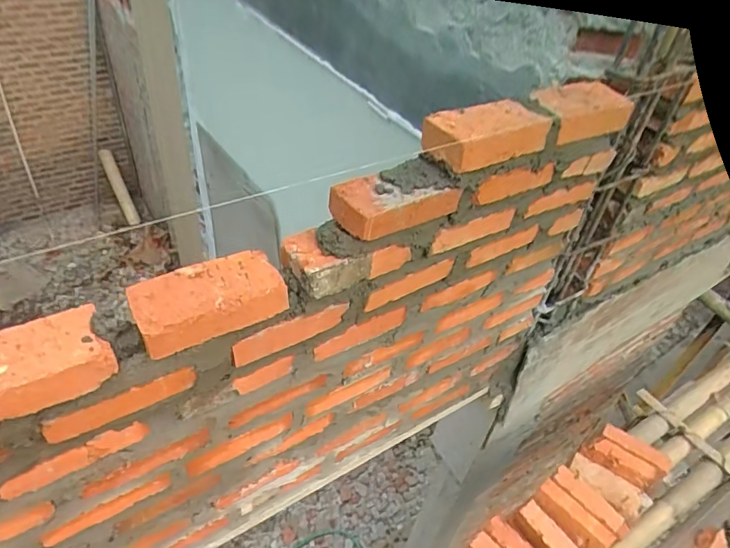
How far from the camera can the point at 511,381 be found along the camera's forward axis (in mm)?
1214

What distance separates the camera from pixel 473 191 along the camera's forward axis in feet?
2.15

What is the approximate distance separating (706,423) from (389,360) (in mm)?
1253

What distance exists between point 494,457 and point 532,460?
2.015 ft

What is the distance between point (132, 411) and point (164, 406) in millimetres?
37

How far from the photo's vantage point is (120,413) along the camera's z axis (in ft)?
1.84

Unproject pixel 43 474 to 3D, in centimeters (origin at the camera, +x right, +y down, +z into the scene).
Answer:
(-34.5, 21.5, 55.7)

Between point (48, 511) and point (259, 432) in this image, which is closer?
point (48, 511)

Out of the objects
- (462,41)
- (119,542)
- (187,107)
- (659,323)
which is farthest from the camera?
(187,107)

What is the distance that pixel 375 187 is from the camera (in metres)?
0.62

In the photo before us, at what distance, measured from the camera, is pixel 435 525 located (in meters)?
1.97

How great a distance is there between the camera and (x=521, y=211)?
0.76 metres

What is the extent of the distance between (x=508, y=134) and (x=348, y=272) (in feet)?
0.83

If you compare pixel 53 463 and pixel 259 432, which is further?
pixel 259 432

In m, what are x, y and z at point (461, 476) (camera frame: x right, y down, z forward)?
(0.294, 0.617, 1.588)

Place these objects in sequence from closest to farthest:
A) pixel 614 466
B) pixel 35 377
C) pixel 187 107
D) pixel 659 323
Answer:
pixel 35 377
pixel 614 466
pixel 659 323
pixel 187 107

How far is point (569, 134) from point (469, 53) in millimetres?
363

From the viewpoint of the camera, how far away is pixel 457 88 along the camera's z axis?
3.292ft

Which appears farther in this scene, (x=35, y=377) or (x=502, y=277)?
(x=502, y=277)

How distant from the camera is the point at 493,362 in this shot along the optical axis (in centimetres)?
111.5

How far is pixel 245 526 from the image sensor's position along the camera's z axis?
0.92 meters

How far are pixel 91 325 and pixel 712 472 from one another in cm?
161.6

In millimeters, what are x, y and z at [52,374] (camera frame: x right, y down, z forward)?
(-288, 92, 479)
